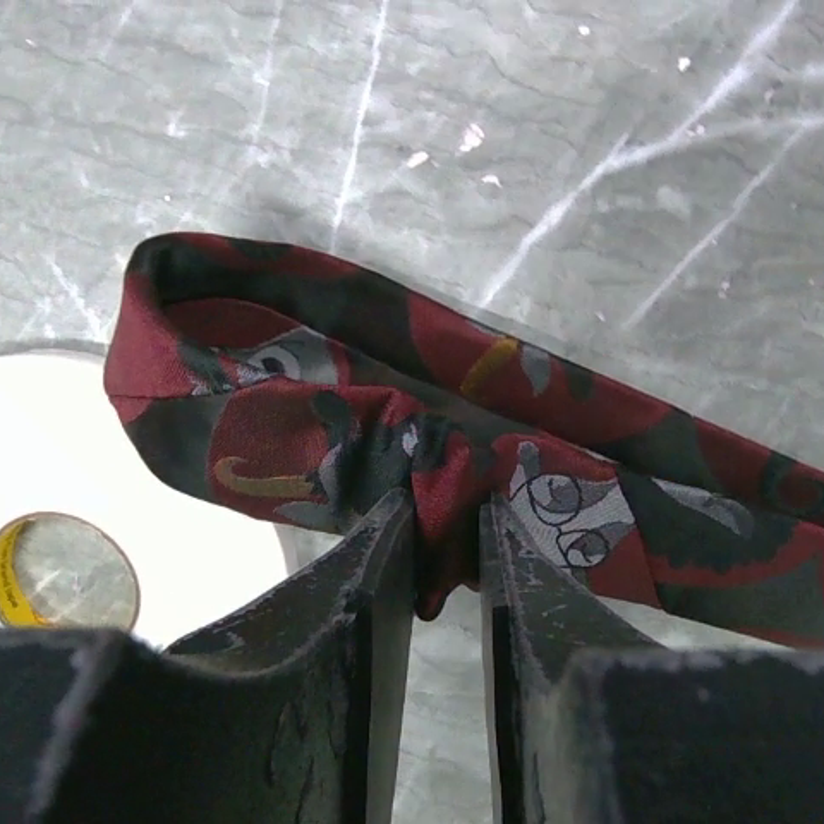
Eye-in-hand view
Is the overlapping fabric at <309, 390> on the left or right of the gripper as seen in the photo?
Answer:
left
